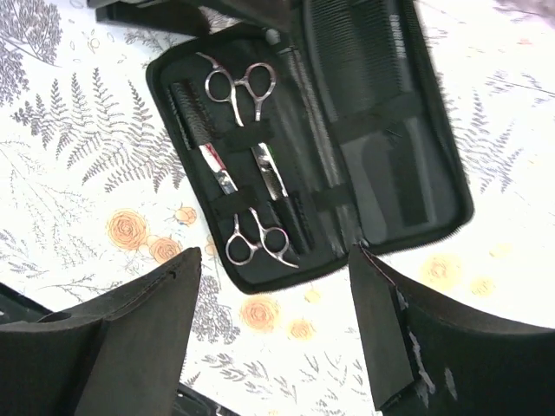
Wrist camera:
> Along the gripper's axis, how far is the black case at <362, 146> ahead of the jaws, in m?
about 0.135 metres
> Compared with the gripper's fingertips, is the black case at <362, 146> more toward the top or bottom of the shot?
top
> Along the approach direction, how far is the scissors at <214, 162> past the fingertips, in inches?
about 5.2 inches
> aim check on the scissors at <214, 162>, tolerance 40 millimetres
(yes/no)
no
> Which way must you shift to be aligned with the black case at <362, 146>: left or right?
right
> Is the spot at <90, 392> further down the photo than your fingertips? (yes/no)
yes
